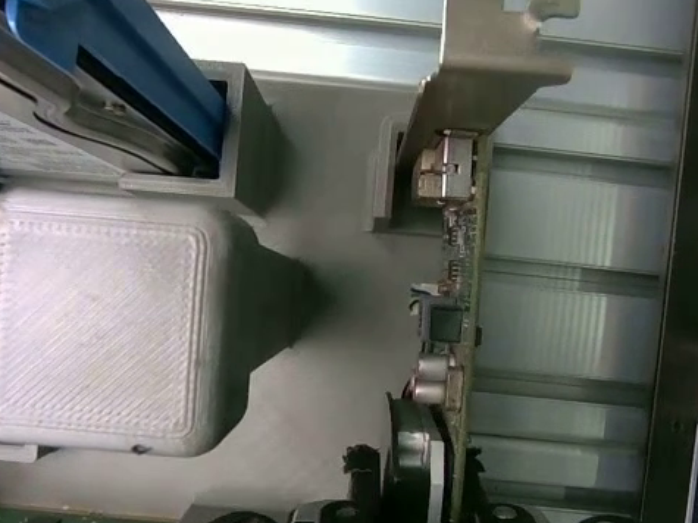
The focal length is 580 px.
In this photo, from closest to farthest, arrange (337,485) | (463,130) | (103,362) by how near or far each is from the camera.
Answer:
(103,362), (463,130), (337,485)

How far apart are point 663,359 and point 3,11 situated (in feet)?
0.639

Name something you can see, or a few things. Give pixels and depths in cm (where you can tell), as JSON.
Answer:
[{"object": "white block", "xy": [100, 315], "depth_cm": 6.2}, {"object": "gpu", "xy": [459, 278]}, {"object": "silver bracket", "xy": [490, 72], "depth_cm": 8.3}]

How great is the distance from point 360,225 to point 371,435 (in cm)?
7.4

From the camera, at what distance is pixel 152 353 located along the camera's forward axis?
6.2 centimetres

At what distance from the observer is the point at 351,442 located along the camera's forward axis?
200 millimetres

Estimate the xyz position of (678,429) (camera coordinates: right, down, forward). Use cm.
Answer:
(10.9, 5.6, 18.4)

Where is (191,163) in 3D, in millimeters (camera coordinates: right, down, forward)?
(-42, -26, 159)

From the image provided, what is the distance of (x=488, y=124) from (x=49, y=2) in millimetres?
73

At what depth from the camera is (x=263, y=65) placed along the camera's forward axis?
0.212 m

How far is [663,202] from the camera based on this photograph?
0.202m

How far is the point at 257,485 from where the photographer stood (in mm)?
200

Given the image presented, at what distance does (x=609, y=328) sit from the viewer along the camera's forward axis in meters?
0.201

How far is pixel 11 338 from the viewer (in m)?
0.062

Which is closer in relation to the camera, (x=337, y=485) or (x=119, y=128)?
(x=119, y=128)

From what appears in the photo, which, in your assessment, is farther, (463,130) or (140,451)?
(463,130)

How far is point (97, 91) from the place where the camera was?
0.105m

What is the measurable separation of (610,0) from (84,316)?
8.34 inches
